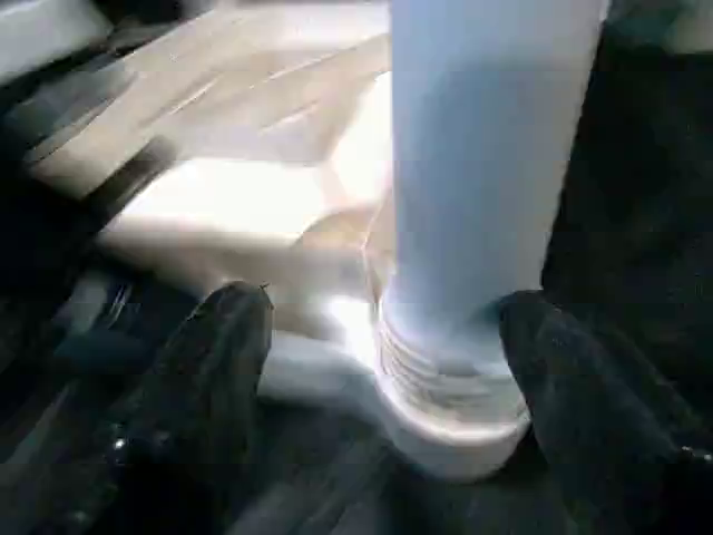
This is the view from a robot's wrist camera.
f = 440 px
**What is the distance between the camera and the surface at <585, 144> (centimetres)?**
27.4 cm

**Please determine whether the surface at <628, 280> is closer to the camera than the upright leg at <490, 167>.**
no

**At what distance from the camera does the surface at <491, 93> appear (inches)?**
2.9 in

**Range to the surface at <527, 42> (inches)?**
2.7 in

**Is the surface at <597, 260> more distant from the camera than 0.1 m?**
yes

